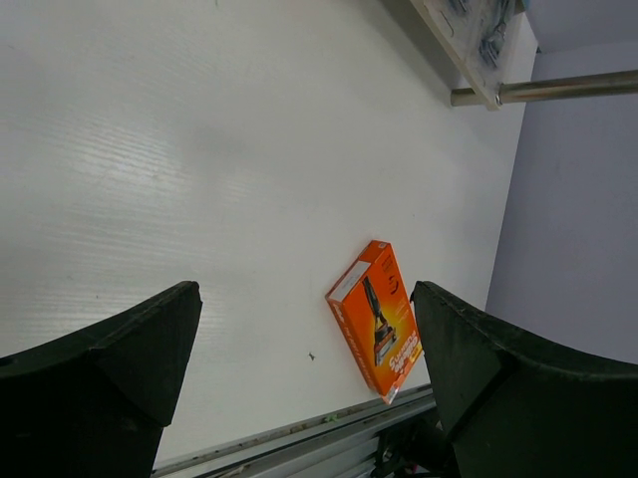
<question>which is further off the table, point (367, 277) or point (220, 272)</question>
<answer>Point (367, 277)</answer>
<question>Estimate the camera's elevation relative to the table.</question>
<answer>256mm</answer>
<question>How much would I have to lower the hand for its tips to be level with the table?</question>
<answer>156mm</answer>
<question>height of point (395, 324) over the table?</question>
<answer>24mm</answer>
